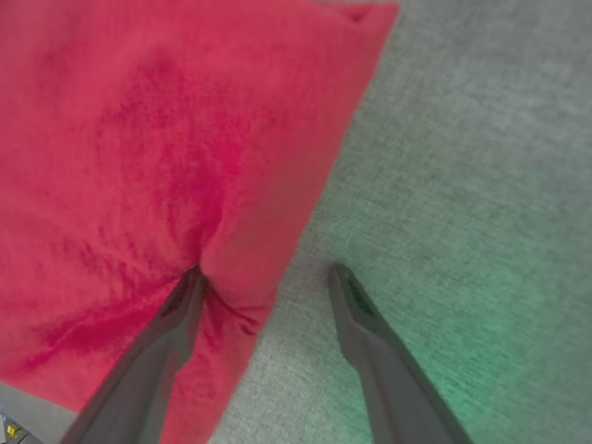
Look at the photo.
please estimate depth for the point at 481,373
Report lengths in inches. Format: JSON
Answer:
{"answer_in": 3.3}
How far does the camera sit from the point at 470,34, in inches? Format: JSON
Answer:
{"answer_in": 2.8}
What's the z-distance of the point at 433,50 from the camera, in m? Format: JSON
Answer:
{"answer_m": 0.074}
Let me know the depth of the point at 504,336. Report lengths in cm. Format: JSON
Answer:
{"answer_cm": 8.2}
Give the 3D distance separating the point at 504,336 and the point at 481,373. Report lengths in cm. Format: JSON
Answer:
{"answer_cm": 1.2}
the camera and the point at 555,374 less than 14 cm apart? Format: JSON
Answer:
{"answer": true}
